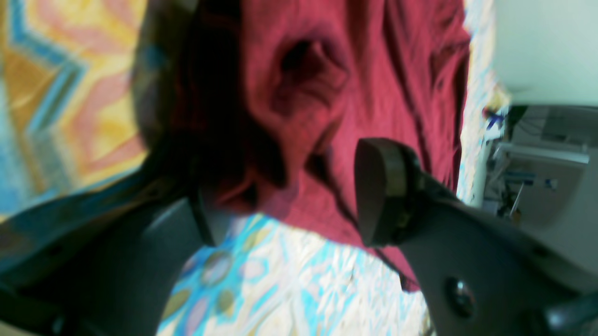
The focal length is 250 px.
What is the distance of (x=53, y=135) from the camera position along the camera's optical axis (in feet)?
0.215

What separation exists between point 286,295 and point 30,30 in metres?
0.145

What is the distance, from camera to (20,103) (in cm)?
6.0

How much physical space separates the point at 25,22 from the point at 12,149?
0.030 m

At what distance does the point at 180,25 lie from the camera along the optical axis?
8.3 cm

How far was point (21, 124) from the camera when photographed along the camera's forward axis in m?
0.061

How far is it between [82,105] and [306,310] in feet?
0.505

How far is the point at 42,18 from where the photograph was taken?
6.0 cm

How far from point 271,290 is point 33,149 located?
110 mm

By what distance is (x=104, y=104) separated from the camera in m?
0.072

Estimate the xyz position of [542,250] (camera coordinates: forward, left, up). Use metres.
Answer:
(0.054, -0.052, -0.017)

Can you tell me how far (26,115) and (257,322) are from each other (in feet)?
0.398

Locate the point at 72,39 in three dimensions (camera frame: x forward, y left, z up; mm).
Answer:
(65, 60, 34)

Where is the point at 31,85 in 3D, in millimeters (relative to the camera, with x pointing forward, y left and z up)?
(61, 67, 21)

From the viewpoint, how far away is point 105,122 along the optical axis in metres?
0.073

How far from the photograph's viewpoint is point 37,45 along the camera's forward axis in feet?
0.198

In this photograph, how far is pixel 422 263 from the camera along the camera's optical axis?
0.081m

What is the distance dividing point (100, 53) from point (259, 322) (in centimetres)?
13.0
